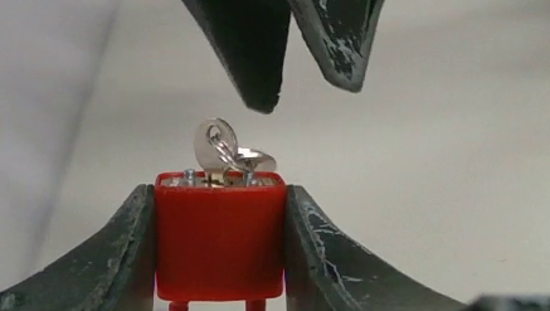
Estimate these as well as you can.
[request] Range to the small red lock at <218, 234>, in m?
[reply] That's 0.134m.
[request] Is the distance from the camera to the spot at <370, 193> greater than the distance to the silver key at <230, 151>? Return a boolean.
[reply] True
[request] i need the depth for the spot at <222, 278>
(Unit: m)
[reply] It's roughly 0.136m from the lens.
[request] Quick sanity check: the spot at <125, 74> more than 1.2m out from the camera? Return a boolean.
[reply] False
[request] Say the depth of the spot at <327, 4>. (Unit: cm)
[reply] Looks like 17.3cm.
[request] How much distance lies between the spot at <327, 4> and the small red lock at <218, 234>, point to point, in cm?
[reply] Somewhere around 8.4cm.
